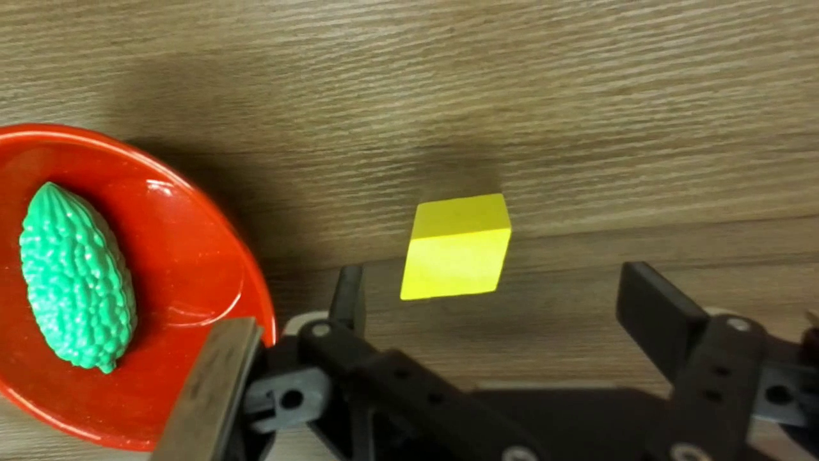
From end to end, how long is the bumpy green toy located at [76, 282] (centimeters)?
About 9.8 cm
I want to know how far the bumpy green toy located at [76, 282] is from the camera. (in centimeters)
About 21.1 cm
